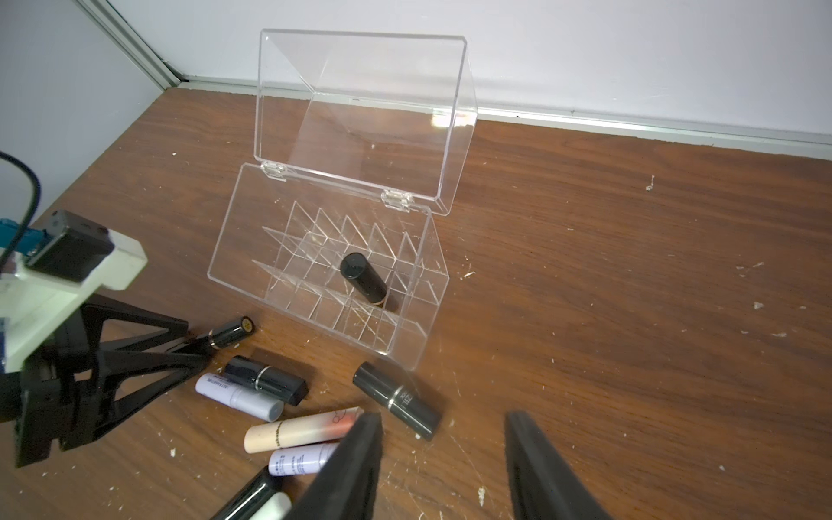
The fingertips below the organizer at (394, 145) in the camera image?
Yes.
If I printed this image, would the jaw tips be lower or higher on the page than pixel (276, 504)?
Higher.
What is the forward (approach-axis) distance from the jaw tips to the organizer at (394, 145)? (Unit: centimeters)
34.3 centimeters.
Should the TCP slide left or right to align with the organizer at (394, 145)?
Left.
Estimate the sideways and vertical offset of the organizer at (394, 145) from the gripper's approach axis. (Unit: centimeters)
Left 4.9 centimeters, up 4.2 centimeters.
